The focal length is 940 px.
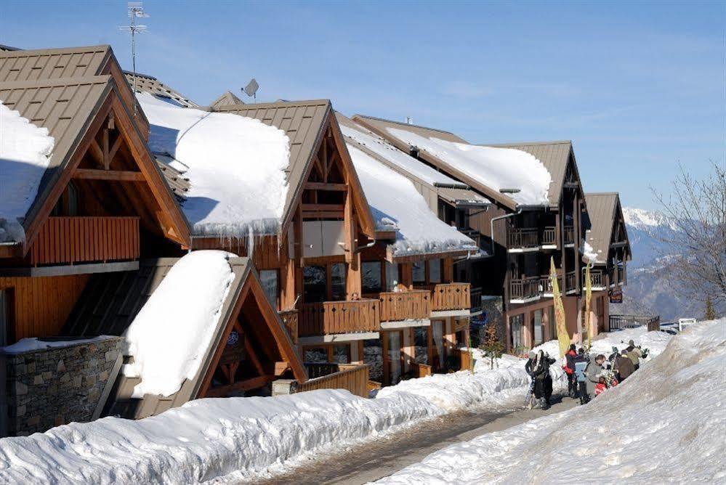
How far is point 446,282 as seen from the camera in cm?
3600

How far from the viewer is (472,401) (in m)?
26.4

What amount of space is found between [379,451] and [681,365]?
645cm

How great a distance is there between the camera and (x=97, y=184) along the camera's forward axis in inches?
803

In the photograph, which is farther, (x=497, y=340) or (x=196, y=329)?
(x=497, y=340)

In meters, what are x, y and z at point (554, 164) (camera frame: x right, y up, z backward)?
(10.31, 4.21, -50.56)

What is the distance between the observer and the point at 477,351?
36312mm

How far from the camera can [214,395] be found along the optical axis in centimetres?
1925

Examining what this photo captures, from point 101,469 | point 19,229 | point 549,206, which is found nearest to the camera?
point 101,469

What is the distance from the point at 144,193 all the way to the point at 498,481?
1047cm

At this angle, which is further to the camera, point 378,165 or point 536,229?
point 536,229

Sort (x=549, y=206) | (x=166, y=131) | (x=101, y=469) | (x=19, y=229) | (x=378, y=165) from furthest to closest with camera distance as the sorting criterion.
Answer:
(x=549, y=206)
(x=378, y=165)
(x=166, y=131)
(x=19, y=229)
(x=101, y=469)

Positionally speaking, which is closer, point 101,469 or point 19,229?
point 101,469

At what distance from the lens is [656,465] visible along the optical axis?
34.4 ft

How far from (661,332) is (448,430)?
34715 millimetres

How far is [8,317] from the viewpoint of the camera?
17.9 metres

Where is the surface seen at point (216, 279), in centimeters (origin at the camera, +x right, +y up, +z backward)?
(-298, -76, -1900)

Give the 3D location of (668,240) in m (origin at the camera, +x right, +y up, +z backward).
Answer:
(11.82, 0.07, -36.22)

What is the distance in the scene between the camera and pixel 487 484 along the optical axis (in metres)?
13.6

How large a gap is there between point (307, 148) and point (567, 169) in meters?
28.0

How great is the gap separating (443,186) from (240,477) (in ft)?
84.4

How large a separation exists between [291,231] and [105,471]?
1314 centimetres

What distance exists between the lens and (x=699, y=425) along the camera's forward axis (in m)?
10.7
